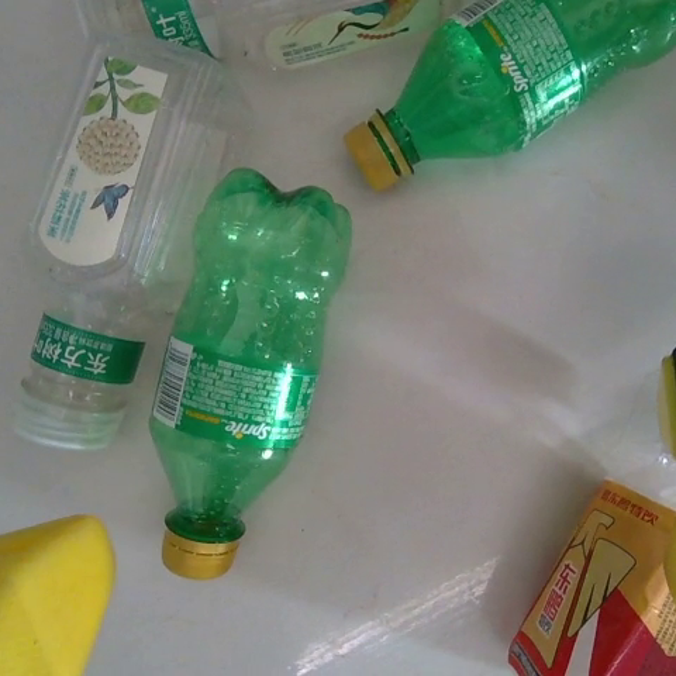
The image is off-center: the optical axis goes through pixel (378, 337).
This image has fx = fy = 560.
> How is the green Sprite bottle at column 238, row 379 positioned relative to the camera? Give its x, y, z in inches, where the axes are x right, y down, z forward.
(-1.9, 0.6, 7.7)
